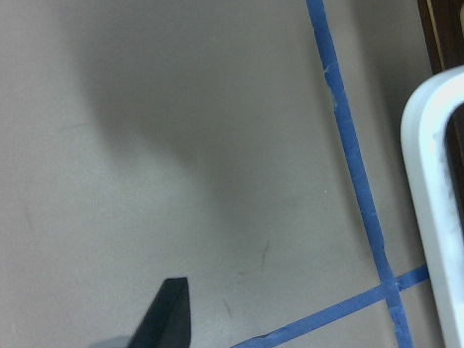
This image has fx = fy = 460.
How far must the jaws travel forward to reach the level of the white handle near 438,207?
3.2 cm
If the gripper were to line up with the white handle near 438,207, would it shift left or right?
right
Looking at the wrist camera feed, what's the up/down separation between the white handle near 438,207 and the gripper's pointing line?
up: 1.8 cm
